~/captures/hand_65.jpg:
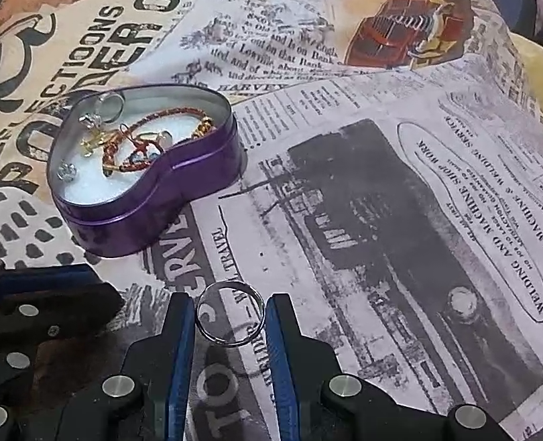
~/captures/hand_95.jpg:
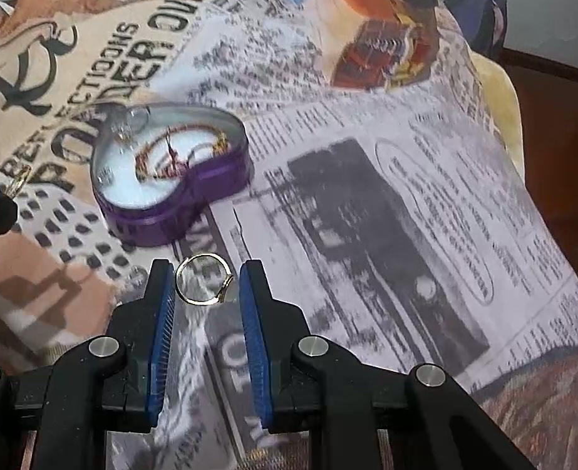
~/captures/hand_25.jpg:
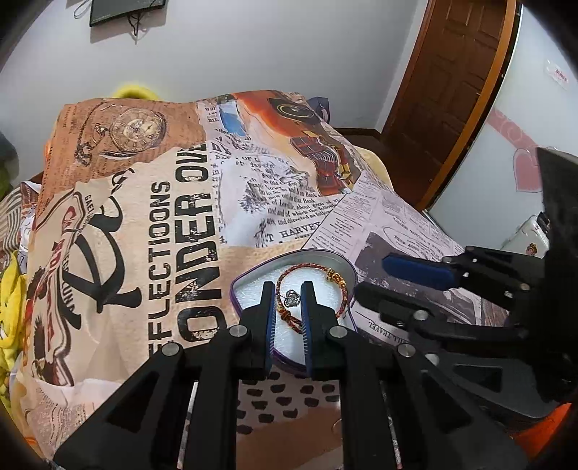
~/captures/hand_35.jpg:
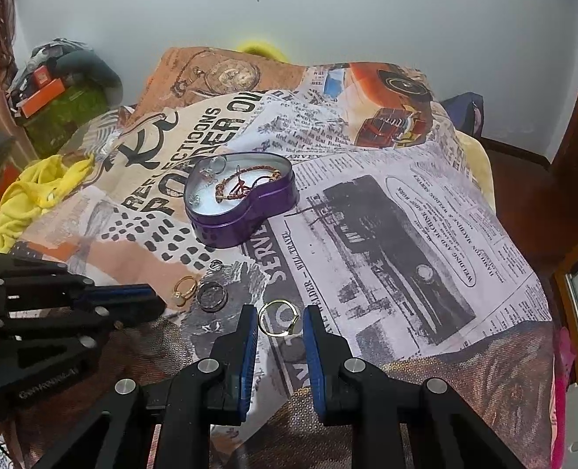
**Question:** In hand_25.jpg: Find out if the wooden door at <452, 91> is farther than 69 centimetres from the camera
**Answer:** yep

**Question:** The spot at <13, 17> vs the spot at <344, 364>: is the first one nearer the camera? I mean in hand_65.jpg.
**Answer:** nope

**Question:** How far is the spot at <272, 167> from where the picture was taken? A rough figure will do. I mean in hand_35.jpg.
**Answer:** The depth is 24 centimetres.

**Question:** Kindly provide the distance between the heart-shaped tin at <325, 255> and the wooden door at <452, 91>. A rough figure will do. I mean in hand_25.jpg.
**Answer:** Close to 187 centimetres.

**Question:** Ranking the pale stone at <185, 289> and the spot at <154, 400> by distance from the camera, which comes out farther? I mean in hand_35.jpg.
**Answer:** Farther: the pale stone at <185, 289>

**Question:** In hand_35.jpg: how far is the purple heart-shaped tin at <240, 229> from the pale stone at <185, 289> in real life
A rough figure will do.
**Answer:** That's roughly 6 centimetres.

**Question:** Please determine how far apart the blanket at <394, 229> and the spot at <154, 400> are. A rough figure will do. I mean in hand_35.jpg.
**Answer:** 20 centimetres

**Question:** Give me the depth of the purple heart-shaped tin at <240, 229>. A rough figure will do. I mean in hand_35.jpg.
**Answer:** It's about 21 centimetres away.

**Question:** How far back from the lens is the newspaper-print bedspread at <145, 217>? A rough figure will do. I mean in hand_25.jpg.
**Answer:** The camera is 19 centimetres from the newspaper-print bedspread at <145, 217>.

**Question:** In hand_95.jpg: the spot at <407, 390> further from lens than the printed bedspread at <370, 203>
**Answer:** nope

